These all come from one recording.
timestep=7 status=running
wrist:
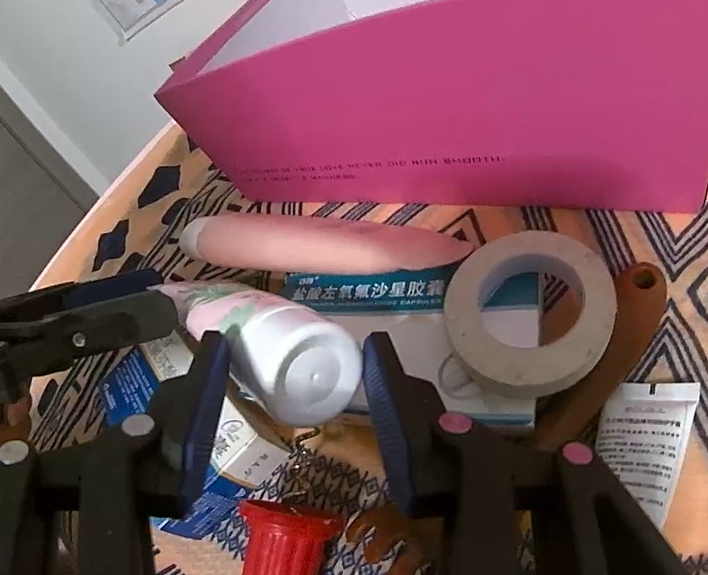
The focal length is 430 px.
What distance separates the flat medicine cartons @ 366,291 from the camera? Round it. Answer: Roughly 7 inches
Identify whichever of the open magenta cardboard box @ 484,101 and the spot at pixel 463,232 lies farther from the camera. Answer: The spot at pixel 463,232
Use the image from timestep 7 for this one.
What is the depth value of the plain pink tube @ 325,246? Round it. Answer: Roughly 7 inches
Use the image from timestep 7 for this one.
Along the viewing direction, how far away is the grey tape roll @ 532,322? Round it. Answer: Roughly 5 inches
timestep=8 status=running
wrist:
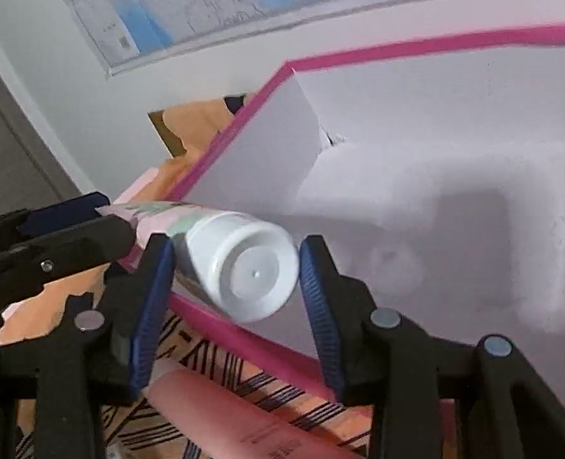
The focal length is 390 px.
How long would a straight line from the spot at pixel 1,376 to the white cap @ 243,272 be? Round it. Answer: Roughly 3 inches
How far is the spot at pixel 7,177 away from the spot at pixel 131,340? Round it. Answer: Roughly 56 inches
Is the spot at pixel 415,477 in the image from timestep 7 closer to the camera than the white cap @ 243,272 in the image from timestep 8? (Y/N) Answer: Y
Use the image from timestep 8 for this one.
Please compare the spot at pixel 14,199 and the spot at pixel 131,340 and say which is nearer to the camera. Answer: The spot at pixel 131,340
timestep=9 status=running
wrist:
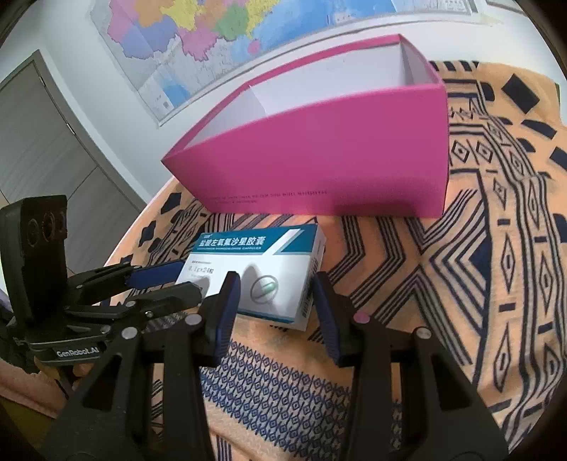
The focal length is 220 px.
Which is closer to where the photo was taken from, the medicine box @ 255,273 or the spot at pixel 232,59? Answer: The medicine box @ 255,273
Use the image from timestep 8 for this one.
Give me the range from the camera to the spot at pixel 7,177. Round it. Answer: Roughly 44 inches
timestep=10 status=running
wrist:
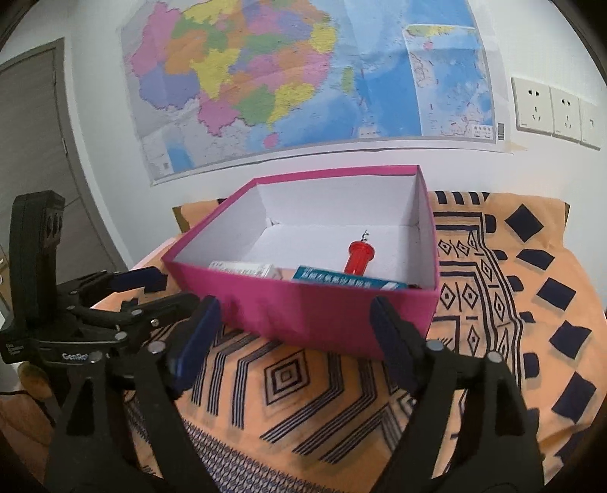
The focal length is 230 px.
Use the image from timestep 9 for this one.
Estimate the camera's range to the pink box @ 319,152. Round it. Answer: Roughly 6 inches
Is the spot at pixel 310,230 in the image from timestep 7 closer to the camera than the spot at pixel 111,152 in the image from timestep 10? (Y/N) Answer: Y
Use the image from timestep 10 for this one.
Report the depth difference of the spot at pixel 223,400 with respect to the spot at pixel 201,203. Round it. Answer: Roughly -15 inches
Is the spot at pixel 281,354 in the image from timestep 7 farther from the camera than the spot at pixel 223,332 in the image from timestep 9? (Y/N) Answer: Y
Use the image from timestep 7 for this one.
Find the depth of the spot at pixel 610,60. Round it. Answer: Roughly 4 inches
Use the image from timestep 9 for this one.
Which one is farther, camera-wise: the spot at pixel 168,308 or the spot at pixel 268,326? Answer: The spot at pixel 268,326
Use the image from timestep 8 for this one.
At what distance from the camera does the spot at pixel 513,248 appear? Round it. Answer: Roughly 9 inches
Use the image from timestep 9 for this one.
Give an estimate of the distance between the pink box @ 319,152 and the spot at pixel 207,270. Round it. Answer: Roughly 5 inches
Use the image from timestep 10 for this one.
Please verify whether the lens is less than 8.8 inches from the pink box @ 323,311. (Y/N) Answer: Y
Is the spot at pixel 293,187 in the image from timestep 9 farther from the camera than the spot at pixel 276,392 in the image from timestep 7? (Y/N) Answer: Y
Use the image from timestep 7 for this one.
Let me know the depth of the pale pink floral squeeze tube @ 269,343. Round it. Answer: Roughly 4 inches
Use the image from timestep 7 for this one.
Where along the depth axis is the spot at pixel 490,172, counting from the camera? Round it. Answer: Roughly 7 inches
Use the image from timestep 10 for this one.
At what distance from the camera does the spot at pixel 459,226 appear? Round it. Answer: Roughly 12 inches
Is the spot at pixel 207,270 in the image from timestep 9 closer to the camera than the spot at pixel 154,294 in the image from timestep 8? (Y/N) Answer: N
